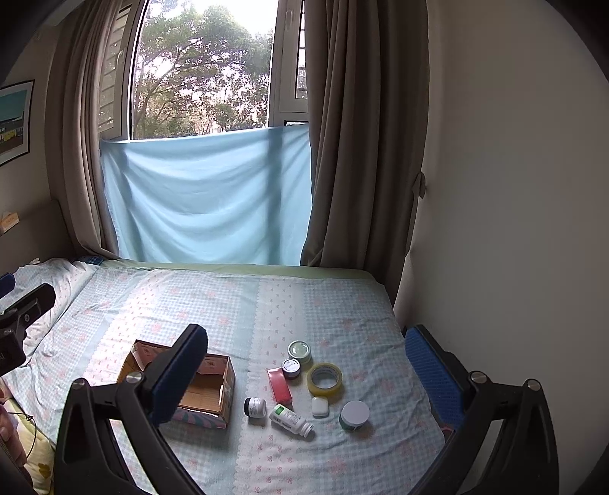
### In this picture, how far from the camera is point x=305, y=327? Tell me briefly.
I'd estimate 0.780 meters.

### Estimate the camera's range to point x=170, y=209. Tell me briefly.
The camera is 1.135 meters from point x=170, y=209.

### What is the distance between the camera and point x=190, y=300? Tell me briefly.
0.851 meters or so.

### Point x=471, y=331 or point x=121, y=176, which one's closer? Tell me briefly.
That would be point x=471, y=331.

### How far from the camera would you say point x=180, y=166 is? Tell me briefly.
Maybe 1.025 meters.

